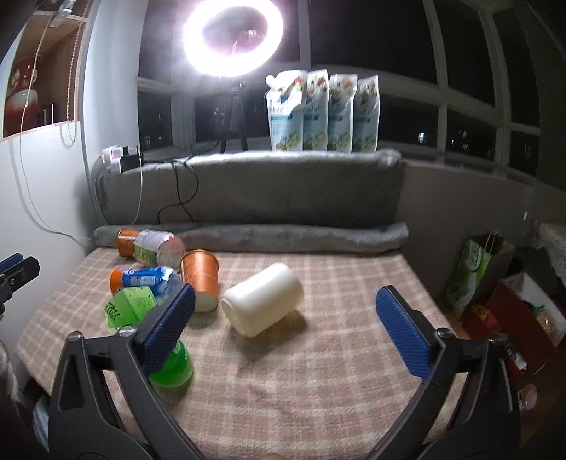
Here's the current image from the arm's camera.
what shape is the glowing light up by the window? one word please ring
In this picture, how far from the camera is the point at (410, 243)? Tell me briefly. Depth: 0.495 m.
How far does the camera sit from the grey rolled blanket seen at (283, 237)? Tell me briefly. Roughly 0.450 m from the viewpoint.
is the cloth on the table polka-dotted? no, it's checked
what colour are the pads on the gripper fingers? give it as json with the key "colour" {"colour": "blue"}
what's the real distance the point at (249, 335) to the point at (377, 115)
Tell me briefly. Somewhere around 0.556 m.
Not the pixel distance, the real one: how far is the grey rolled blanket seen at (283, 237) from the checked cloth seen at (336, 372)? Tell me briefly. I get 0.290 m.
